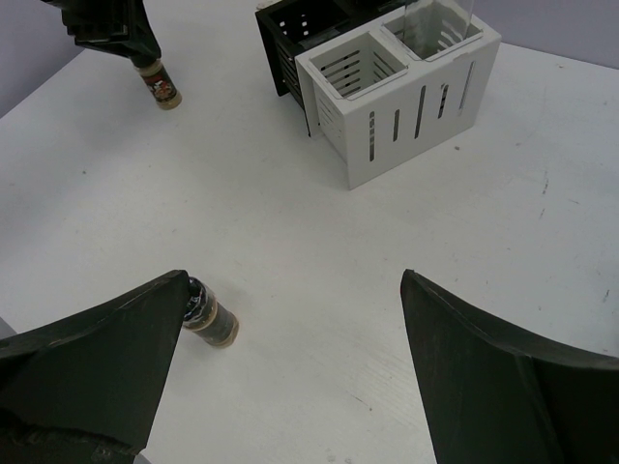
I'd like the distance from the camera to the surface at [566, 92].

49.8 cm

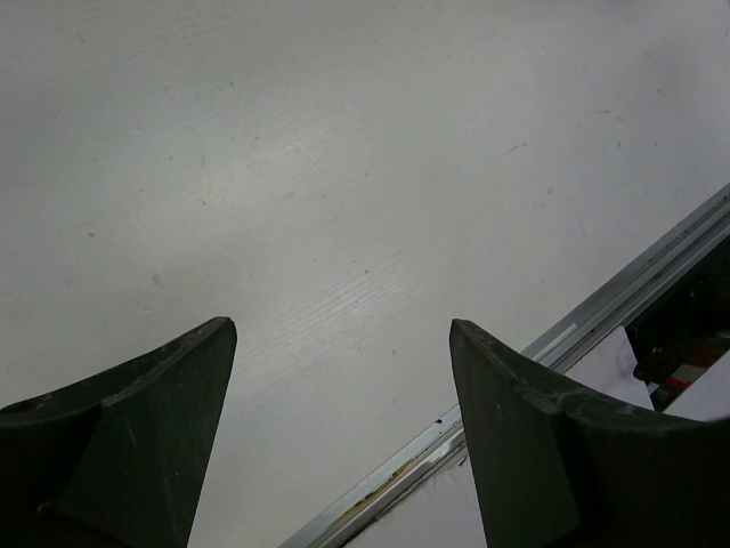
I'd like the distance from the camera to the surface at [617, 264].

42.7 cm

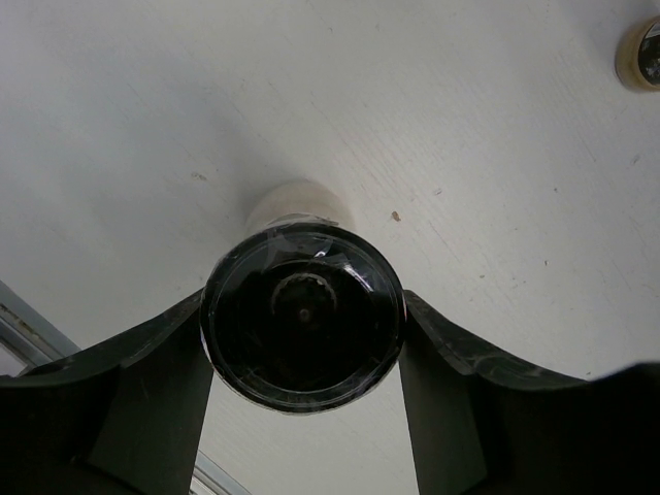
I'd like the distance from the camera to the surface at [356, 448].

29.0 cm

